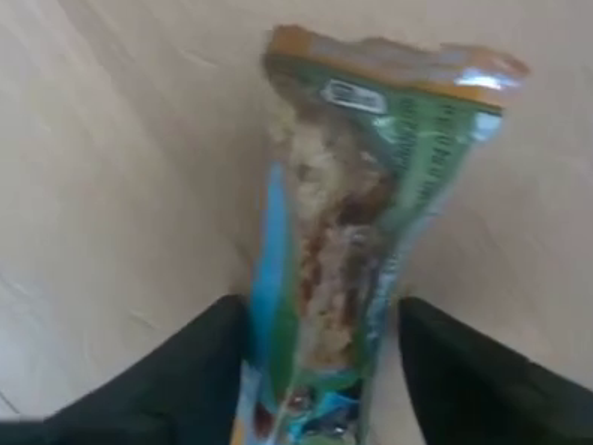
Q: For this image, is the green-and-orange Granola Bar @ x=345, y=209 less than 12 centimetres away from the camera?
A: yes
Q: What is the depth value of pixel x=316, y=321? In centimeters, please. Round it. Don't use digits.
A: nine centimetres
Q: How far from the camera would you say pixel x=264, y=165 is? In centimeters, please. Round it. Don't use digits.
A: nine centimetres
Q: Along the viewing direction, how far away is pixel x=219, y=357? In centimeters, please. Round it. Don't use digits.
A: eight centimetres
